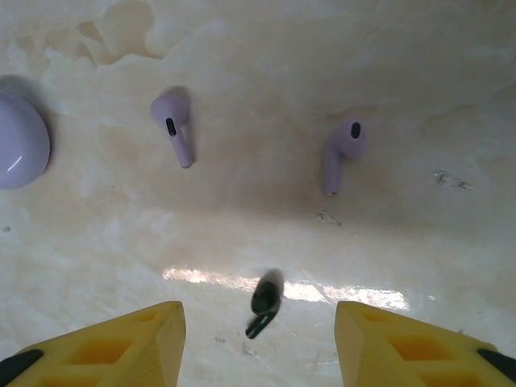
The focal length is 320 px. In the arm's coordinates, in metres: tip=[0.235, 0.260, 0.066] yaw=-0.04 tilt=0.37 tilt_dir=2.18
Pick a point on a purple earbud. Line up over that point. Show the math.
Purple earbud: pixel (176, 122)
Going straight down, the gripper lands at: (287, 252)
Offset right in the picture ~ -0.047 m
Offset up in the picture ~ 0.060 m
Picture right, in the arm's axes = (cos(yaw), sin(yaw)) = (cos(-0.04), sin(-0.04)) = (0.999, -0.040)
Picture up, in the arm's axes = (-sin(yaw), cos(yaw)) = (0.040, 0.999)
Move = offset right * picture right + offset up * picture up = -0.047 * (0.999, -0.040) + 0.060 * (0.040, 0.999) = (-0.045, 0.062) m
Target = tip + move = (0.235, 0.260) + (-0.045, 0.062) = (0.190, 0.322) m
Distance to move = sqrt((-0.045)**2 + 0.062**2) = 0.077 m
Already lined up (within 0.02 m)? 0.077 >= 0.02, so no
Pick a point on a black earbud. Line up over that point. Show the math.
Black earbud: pixel (265, 297)
Going straight down, the gripper lands at: (287, 252)
Offset right in the picture ~ -0.008 m
Offset up in the picture ~ -0.018 m
Picture right, in the arm's axes = (cos(yaw), sin(yaw)) = (cos(-0.04), sin(-0.04)) = (0.999, -0.040)
Picture up, in the arm's axes = (-sin(yaw), cos(yaw)) = (0.040, 0.999)
Move = offset right * picture right + offset up * picture up = -0.008 * (0.999, -0.040) + (-0.018) * (0.040, 0.999) = (-0.009, -0.018) m
Target = tip + move = (0.235, 0.260) + (-0.009, -0.018) = (0.226, 0.242) m
Distance to move = sqrt((-0.009)**2 + (-0.018)**2) = 0.02012 m
Already lined up (within 0.02 m)? 0.02012 >= 0.02, so no
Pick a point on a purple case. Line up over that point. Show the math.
Purple case: pixel (20, 141)
Going straight down, the gripper lands at: (287, 252)
Offset right in the picture ~ -0.124 m
Offset up in the picture ~ 0.053 m
Picture right, in the arm's axes = (cos(yaw), sin(yaw)) = (cos(-0.04), sin(-0.04)) = (0.999, -0.040)
Picture up, in the arm's axes = (-sin(yaw), cos(yaw)) = (0.040, 0.999)
Move = offset right * picture right + offset up * picture up = -0.124 * (0.999, -0.040) + 0.053 * (0.040, 0.999) = (-0.122, 0.058) m
Target = tip + move = (0.235, 0.260) + (-0.122, 0.058) = (0.113, 0.318) m
Distance to move = sqrt((-0.122)**2 + 0.058**2) = 0.135 m
Already lined up (within 0.02 m)? 0.135 >= 0.02, so no
